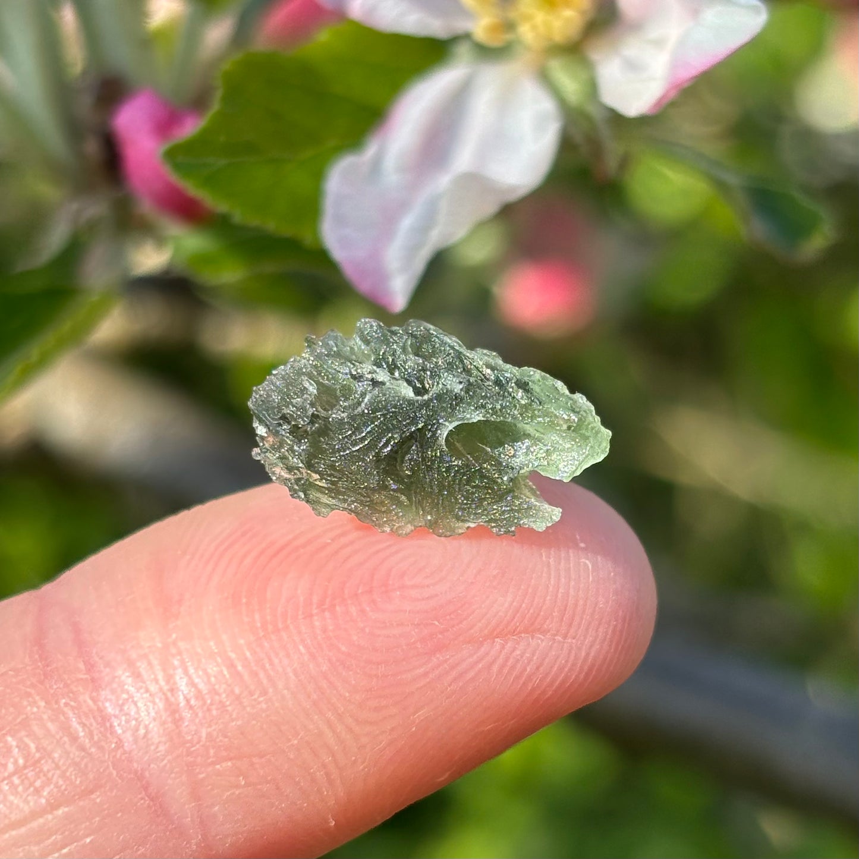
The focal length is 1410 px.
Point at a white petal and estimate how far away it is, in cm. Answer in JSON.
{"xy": [436, 173], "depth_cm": 9.0}
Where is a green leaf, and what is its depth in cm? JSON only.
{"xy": [293, 123], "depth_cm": 9.2}
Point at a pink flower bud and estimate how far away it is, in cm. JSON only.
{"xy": [145, 151], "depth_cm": 9.6}
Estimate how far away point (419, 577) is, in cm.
8.4
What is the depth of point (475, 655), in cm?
8.4
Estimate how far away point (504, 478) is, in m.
0.08
